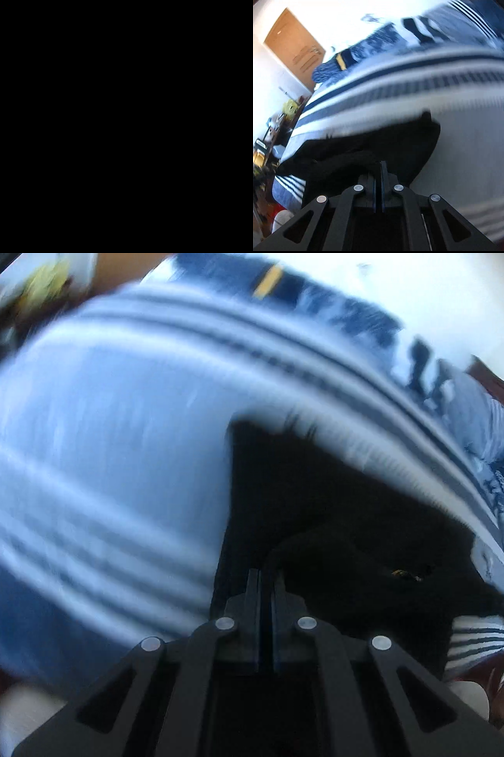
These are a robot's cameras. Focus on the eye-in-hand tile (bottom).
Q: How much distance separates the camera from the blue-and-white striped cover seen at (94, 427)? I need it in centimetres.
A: 19.4 centimetres
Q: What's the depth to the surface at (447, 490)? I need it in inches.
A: 16.2 inches
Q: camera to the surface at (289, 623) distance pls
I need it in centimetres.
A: 7.6 centimetres
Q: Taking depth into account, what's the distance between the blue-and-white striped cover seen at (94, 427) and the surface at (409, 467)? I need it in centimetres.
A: 47.5 centimetres
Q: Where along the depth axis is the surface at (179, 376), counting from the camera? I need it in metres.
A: 0.265 metres
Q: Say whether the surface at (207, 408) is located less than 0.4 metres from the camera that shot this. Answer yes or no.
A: yes
